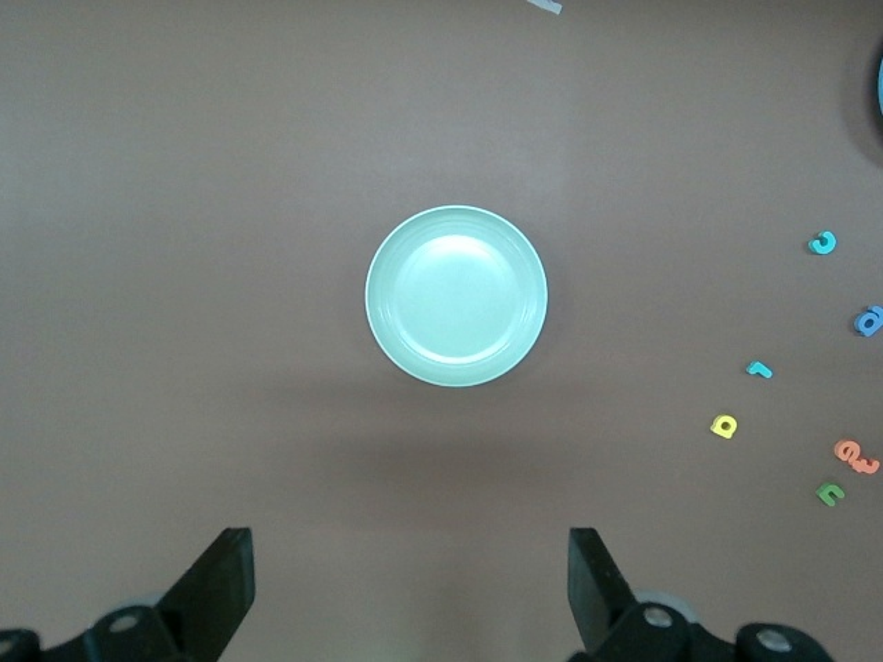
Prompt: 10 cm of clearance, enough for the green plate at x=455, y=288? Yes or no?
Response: no

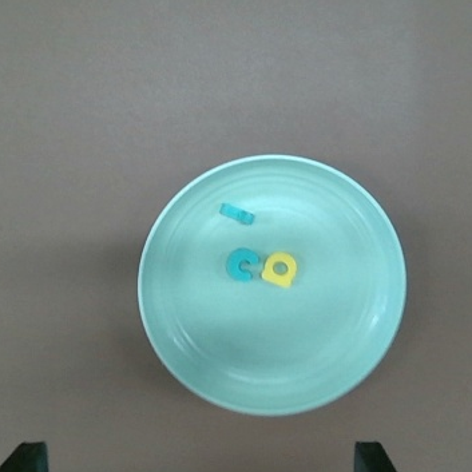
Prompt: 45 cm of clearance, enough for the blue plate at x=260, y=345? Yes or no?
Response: yes

